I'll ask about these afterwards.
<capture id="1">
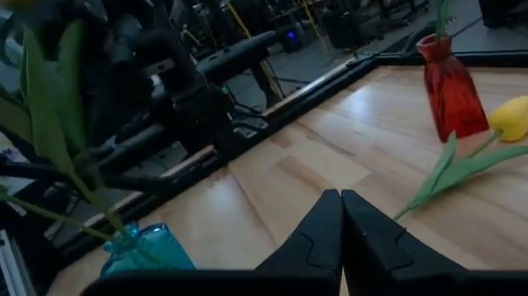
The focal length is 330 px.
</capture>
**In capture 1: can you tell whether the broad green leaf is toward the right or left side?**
left

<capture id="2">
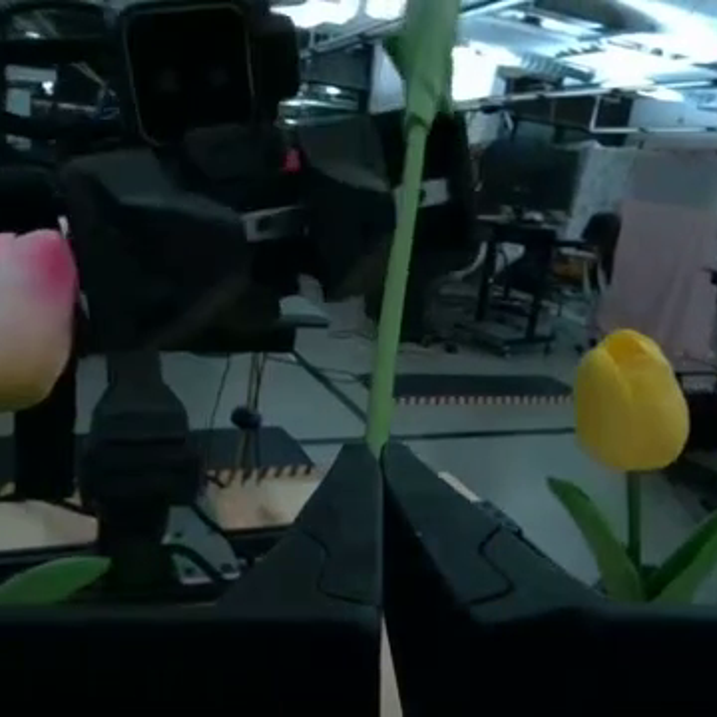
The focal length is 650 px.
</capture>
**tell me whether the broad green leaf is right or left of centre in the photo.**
right

